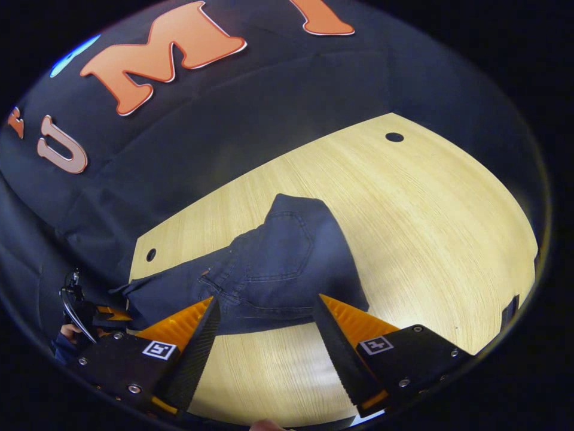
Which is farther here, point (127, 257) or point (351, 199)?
point (127, 257)

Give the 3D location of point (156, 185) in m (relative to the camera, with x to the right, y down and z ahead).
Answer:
(-0.411, -0.114, 0.499)

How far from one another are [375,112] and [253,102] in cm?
40.7

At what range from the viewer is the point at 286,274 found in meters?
0.267

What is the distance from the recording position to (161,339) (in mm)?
67

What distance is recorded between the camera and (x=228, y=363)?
23.5 centimetres

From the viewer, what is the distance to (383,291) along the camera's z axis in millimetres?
245

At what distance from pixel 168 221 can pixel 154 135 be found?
37.0cm

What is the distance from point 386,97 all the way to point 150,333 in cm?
77.1

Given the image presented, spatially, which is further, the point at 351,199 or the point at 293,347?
the point at 351,199

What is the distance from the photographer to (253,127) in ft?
1.463

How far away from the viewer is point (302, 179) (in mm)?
469

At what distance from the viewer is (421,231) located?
27.3 centimetres

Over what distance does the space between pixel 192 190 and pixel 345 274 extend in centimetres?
53.5

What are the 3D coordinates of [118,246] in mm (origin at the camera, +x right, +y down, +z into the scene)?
(-800, 165, 637)

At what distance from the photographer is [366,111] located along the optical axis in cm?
49.1

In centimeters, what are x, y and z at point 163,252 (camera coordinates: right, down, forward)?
(-38.4, 13.1, 49.8)

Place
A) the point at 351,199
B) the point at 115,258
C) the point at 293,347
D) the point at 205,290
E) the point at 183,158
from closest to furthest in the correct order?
1. the point at 293,347
2. the point at 205,290
3. the point at 351,199
4. the point at 183,158
5. the point at 115,258

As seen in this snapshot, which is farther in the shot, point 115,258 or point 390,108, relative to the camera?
point 115,258

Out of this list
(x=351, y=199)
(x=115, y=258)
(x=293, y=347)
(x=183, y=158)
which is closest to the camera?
(x=293, y=347)

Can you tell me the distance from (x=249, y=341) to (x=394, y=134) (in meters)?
0.656

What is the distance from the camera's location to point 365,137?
48.2 cm

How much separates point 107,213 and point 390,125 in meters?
1.095
